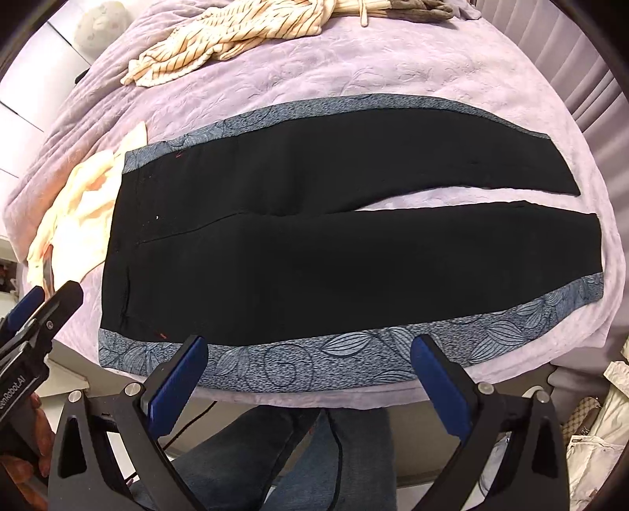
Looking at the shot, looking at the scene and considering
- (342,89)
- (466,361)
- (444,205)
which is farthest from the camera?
(342,89)

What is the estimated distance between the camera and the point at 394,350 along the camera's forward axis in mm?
209

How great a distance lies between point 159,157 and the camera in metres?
0.305

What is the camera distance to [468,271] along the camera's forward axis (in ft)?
0.660

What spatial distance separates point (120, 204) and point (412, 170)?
0.435m

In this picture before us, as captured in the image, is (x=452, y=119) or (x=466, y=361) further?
(x=452, y=119)

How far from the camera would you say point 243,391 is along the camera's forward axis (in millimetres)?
223

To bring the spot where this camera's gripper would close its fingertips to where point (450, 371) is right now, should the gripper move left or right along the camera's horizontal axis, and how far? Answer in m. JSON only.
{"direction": "right", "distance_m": 0.054}

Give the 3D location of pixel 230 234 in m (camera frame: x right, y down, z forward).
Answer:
(-0.080, -0.033, 0.235)

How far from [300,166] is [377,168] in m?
0.089

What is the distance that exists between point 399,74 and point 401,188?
0.227m

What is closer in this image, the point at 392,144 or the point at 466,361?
the point at 466,361

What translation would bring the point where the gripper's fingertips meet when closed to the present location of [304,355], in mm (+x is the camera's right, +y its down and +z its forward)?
(-5, 49, 94)

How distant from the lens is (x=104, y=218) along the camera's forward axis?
30.0 centimetres

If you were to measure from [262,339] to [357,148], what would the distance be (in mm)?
240

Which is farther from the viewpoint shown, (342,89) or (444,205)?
(342,89)

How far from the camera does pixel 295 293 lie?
0.745 ft

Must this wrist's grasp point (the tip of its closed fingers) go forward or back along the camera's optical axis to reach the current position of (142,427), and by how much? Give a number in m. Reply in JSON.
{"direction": "back", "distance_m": 0.081}

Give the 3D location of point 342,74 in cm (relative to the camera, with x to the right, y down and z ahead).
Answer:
(5.2, -30.1, 28.5)

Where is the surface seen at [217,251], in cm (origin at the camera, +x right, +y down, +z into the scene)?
(-9.8, -1.7, 24.6)

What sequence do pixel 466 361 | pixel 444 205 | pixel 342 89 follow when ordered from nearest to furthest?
pixel 466 361 < pixel 444 205 < pixel 342 89

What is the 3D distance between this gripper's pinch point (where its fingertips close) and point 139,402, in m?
0.093

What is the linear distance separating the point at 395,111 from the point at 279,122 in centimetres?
16.3

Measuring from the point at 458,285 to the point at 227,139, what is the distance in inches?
13.55

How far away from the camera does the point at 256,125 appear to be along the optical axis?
0.297 metres

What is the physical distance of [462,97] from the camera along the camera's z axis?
0.264m

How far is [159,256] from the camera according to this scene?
0.273 meters
